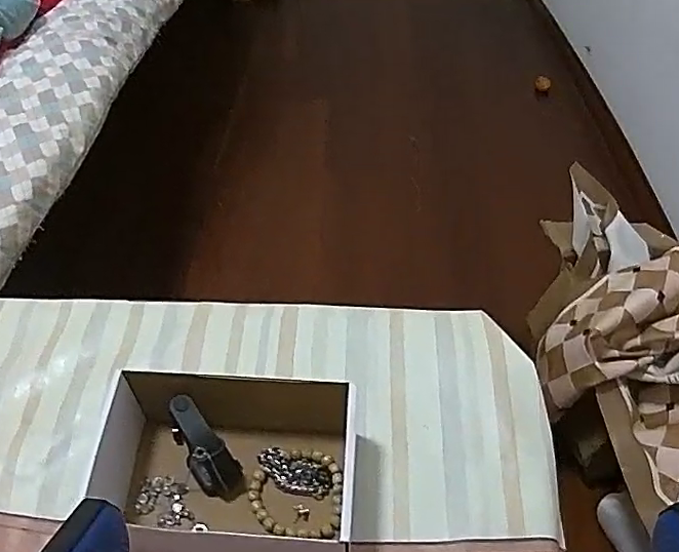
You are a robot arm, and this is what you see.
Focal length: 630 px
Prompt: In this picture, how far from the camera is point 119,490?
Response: 428 millimeters

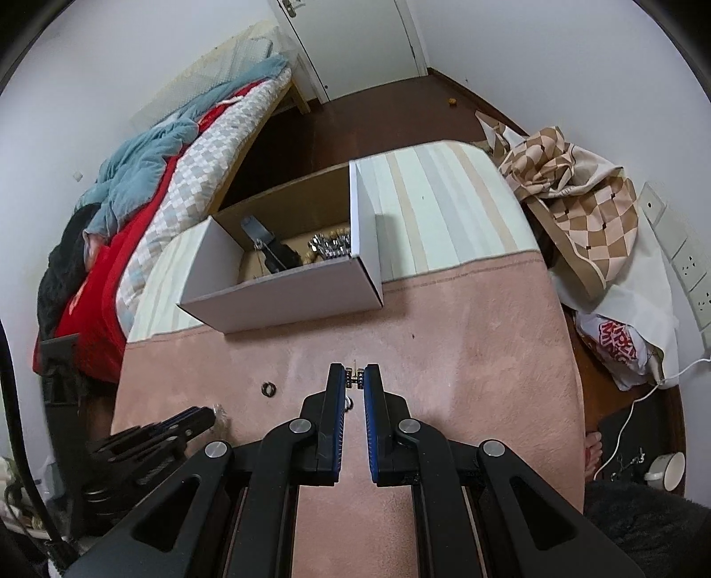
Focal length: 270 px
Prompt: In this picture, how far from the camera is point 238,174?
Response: 1534 millimeters

